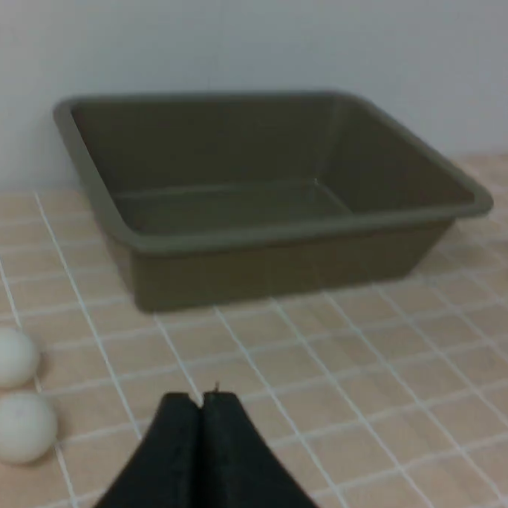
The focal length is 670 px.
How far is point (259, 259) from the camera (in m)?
0.469
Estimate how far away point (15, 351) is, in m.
0.394
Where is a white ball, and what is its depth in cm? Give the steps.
Location: (21, 417)
Edge pixels: (16, 393), (24, 462)
Span in pixels = √((24 - 16)² + (462 - 393)²) = 69 px
Physical span ≈ 3.7 cm
Distance = focal length · physical span / span in pixels = 670 · 3.7 / 69 = 35.9 cm
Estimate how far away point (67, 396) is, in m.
0.416
